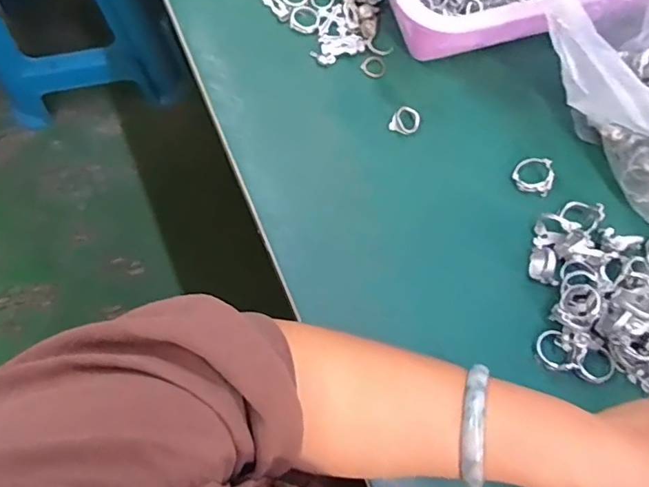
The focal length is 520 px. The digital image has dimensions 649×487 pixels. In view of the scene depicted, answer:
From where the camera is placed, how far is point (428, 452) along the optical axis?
29.4 centimetres

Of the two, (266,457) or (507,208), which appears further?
(507,208)

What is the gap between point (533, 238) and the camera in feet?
1.313

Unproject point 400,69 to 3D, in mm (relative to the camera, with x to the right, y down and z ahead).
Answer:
(60, -141, 429)

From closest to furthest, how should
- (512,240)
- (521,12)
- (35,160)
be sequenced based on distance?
(521,12) → (512,240) → (35,160)

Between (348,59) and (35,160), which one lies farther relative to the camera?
(35,160)

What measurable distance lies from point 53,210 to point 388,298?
97.1cm

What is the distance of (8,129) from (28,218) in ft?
0.713

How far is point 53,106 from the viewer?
112.5cm

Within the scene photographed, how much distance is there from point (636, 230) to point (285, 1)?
0.325 meters

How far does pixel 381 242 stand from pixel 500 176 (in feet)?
0.341

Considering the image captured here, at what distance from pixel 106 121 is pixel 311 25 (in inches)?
33.70

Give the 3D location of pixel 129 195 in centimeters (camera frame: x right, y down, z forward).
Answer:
(-44.2, -10.7, 113.4)

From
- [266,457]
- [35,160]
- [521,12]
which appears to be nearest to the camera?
[266,457]

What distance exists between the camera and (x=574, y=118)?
1.389ft

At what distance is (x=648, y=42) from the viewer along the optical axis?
0.393 meters

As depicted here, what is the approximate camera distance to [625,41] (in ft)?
1.293

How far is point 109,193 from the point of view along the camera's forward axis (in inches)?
44.48

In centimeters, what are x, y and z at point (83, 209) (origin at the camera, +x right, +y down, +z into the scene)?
(-54.2, -7.6, 112.1)

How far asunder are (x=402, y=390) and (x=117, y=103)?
1056 millimetres

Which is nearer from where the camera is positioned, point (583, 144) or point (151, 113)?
point (583, 144)

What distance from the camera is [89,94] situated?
1.122m

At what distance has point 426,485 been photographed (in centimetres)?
39.3
